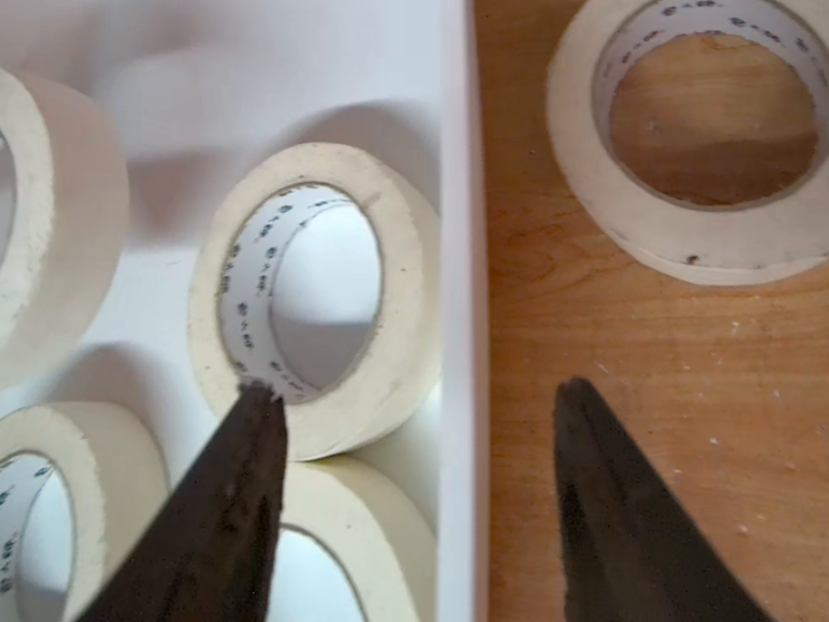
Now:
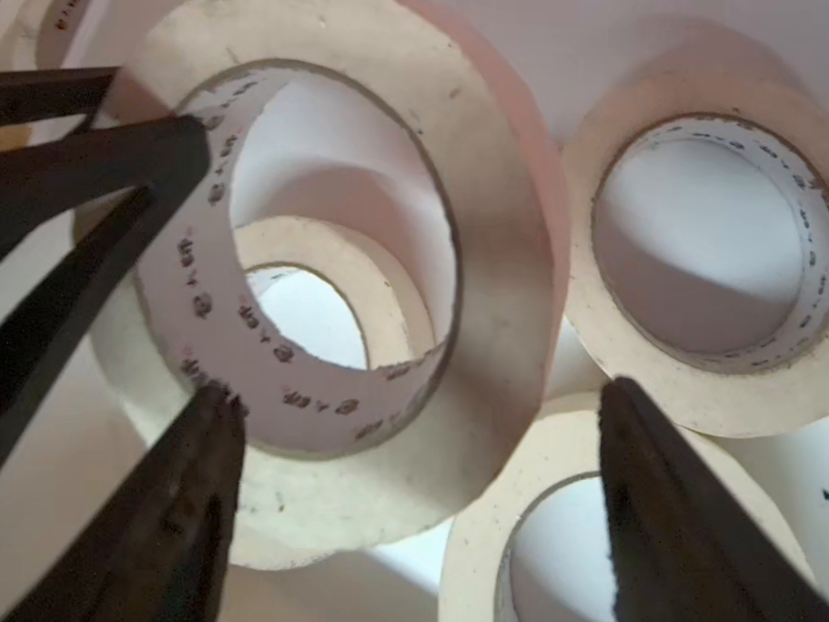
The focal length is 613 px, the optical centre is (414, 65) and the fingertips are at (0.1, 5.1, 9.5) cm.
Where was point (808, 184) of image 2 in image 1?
[359, 214]
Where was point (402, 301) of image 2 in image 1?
[103, 449]
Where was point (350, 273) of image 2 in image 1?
[58, 441]
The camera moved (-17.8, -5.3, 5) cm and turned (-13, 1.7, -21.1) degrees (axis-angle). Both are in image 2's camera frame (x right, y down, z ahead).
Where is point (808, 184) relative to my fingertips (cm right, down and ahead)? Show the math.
Same point in image 1: (359, 214)
Lens distortion: small
With the camera's turn undone = (359, 214) rotated by (13, -1.7, 21.1) degrees = (319, 43)
Shift in x = 319 - 808 = -489 px
Pixels from centre = 319 - 414 = -95 px
Depth = (focal length × move right - pixels from centre × move ahead) / shift = (613 × (-17.8) - (-95) × 5) / (-489) = (-10911.4 - (-475)) / (-489) = -10436.4 / (-489) = 21.3 cm
Right of the camera ≈ 13.7 cm
Down from the camera ≈ 3.9 cm
From the fingertips = (right, down, depth) - fingertips = (13.7, 3.9, 21.3) - (0.1, 5.1, 9.5) = (13.6, -1.2, 11.8) cm
Is that point where the fingertips would close? no
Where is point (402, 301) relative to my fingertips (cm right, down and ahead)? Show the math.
Same point in image 1: (103, 449)
Lens distortion: small
With the camera's turn undone = (103, 449) rotated by (13, -1.7, 21.1) degrees = (22, 159)
Shift in x = 22 - 402 = -380 px
Pixels from centre = 22 - 414 = -392 px
Depth = (focal length × move right - pixels from centre × move ahead) / shift = (613 × (-17.8) - (-392) × 5) / (-380) = (-10911.4 - (-1960)) / (-380) = -8951.4 / (-380) = 23.6 cm
Right of the camera ≈ -0.4 cm
Down from the camera ≈ 8.4 cm
From the fingertips = (right, down, depth) - fingertips = (-0.4, 8.4, 23.6) - (0.1, 5.1, 9.5) = (-0.5, 3.3, 14.1) cm
Is that point where the fingertips would close? no
